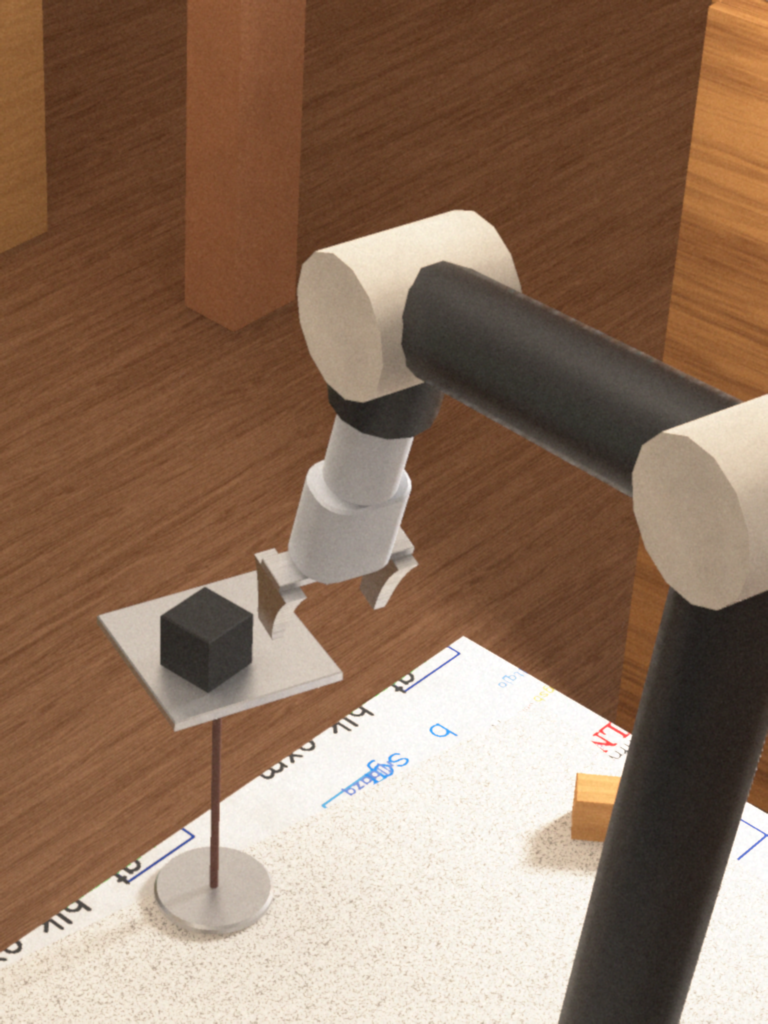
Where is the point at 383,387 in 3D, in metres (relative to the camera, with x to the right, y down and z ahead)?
(0.000, -0.064, 1.427)

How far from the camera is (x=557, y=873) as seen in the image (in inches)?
78.63

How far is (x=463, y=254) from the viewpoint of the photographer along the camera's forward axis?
56.50 inches

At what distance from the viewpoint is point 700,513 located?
3.949 ft

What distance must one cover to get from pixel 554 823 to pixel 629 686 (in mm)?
968

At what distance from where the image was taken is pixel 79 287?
3.745 meters

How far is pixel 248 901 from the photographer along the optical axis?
194.7cm

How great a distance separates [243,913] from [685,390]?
0.789 metres

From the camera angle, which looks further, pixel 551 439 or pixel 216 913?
pixel 216 913

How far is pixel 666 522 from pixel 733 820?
193 millimetres

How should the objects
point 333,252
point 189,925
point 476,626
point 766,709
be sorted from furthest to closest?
point 476,626 → point 189,925 → point 333,252 → point 766,709

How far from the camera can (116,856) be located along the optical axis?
2858 mm

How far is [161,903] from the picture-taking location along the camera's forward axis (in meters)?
1.942

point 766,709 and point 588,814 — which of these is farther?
point 588,814

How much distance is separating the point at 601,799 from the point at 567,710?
0.150m

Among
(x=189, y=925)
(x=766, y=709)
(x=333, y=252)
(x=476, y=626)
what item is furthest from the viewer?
(x=476, y=626)

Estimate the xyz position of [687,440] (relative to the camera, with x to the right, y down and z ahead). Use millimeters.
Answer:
(131, -31, 1196)

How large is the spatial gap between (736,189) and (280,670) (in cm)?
97.9

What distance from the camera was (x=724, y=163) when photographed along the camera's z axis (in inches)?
102.39

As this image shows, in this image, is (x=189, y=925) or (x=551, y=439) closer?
(x=551, y=439)

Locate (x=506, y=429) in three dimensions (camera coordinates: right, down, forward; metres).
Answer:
(0.155, -0.105, 3.522)

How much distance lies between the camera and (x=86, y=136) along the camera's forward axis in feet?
13.397

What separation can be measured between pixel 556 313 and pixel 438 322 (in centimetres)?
6.3
